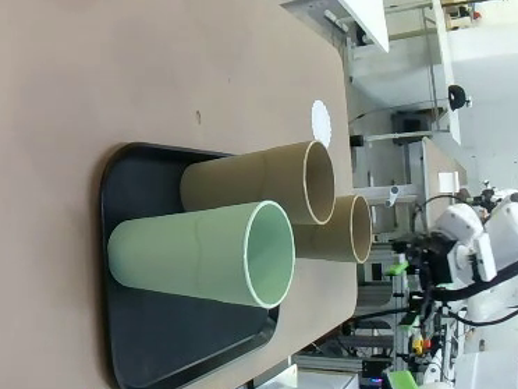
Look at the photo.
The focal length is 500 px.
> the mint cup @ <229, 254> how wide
roughly 2.8 inches
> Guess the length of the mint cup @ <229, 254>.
roughly 6.7 inches
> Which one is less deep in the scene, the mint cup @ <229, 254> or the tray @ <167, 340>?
the mint cup
